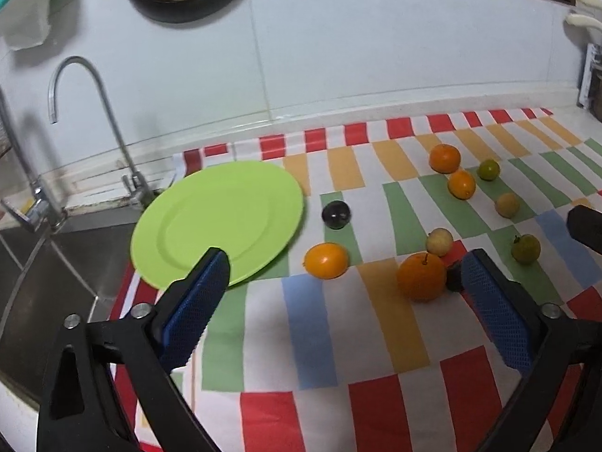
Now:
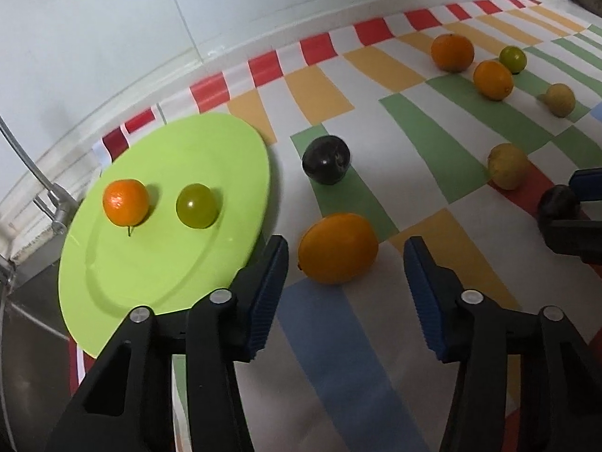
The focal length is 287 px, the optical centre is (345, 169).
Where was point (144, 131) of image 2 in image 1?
[217, 158]
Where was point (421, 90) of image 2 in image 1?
[412, 183]
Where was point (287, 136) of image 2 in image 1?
[318, 194]
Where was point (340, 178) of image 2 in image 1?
[341, 227]
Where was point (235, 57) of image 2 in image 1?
[296, 126]
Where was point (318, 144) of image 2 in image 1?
[333, 204]
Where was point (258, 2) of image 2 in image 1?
[320, 89]
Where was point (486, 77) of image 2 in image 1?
[455, 182]
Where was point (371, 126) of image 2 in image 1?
[371, 200]
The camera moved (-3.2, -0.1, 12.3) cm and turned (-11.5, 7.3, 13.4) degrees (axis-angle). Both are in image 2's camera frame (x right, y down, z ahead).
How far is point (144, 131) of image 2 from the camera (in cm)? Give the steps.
In image 1: (217, 158)
Lens distortion: too large to triangulate
Estimated depth ≈ 27.8 cm
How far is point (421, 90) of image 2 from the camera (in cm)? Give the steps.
In image 1: (412, 183)
Lens distortion: small
With the camera's turn undone = (412, 183) rotated by (11.5, -7.3, -13.4) degrees = (370, 114)
Disparity in x = 370 - 421 = -51 px
Pixels from centre = 370 - 345 = 25 px
Depth = (focal length * move right - pixels from centre * move ahead) / disparity = (287 * (-3.2) - 25 * 12.3) / (-51) = (-918.4 - 307.5) / (-51) = -1225.9 / (-51) = 24.0 cm
